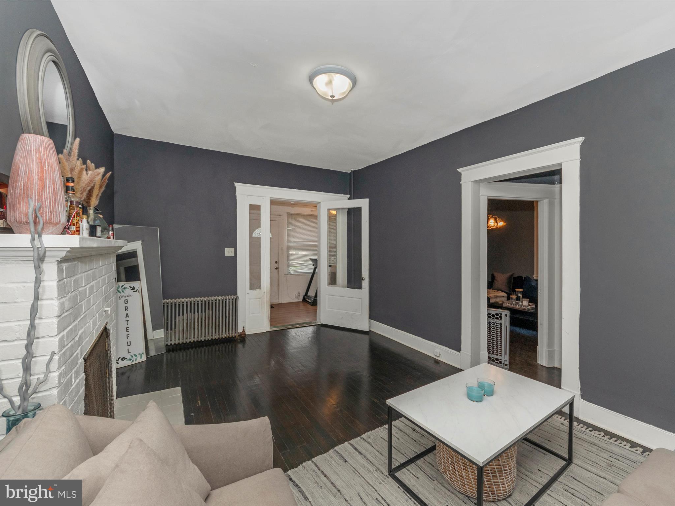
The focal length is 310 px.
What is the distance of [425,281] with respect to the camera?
4.09m

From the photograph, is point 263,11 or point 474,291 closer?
point 263,11

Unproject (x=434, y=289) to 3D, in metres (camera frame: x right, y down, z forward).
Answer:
(1.23, 0.47, 3.96)

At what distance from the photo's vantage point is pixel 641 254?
224cm

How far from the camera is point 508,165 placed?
3073mm

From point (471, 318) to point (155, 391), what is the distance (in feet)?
10.8

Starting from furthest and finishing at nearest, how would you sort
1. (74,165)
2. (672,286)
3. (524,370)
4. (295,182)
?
(295,182) > (524,370) > (672,286) > (74,165)

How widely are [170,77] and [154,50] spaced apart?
340mm

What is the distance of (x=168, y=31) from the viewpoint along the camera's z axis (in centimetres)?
196

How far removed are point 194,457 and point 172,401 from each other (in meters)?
1.81

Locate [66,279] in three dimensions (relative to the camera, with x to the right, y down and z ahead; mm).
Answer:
(-1143, 112, 1317)

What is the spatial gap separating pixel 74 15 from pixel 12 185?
1.41 meters

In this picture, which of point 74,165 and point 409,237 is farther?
point 409,237

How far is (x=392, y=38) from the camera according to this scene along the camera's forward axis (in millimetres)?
2017

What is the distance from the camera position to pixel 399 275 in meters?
4.51

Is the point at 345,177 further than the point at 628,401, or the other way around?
the point at 345,177

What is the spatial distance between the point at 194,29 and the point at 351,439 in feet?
9.54

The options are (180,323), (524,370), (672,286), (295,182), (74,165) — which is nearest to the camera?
(74,165)

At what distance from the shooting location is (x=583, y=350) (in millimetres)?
2544

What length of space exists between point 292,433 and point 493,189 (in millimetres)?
3179

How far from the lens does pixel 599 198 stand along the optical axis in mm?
2438

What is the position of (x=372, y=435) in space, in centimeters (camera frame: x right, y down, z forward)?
(25, 133, 228)

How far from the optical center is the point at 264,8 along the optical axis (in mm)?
1769
